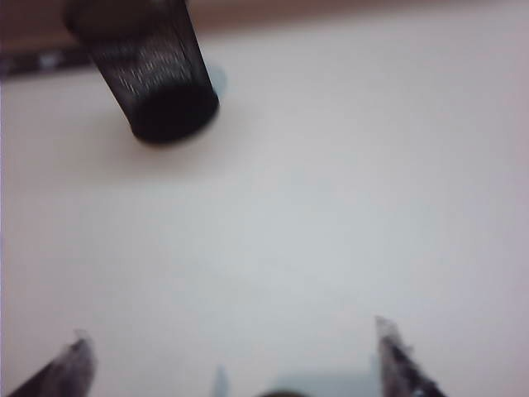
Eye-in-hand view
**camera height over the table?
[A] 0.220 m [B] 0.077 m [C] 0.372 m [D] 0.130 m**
[A] 0.220 m

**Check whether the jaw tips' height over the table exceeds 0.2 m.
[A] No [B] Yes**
[A] No

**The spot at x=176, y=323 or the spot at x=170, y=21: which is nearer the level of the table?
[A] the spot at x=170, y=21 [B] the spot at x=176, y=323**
[B] the spot at x=176, y=323

